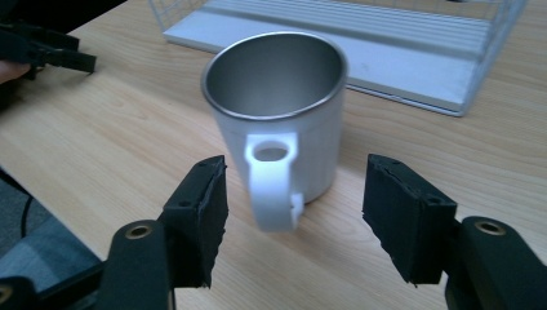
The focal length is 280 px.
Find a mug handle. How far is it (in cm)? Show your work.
Position in the image: (270, 149)
Endpoints: (270, 135), (279, 230)
Apparent span = √((279 − 270)² + (230 − 135)²) = 95 px
Physical span ≈ 5.0 cm
Depth = focal length × physical span / apparent span = 280 × 5.0 / 95 = 14.7 cm
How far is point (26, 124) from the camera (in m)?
0.336
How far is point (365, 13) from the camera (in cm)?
36.2
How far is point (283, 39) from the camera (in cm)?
18.7
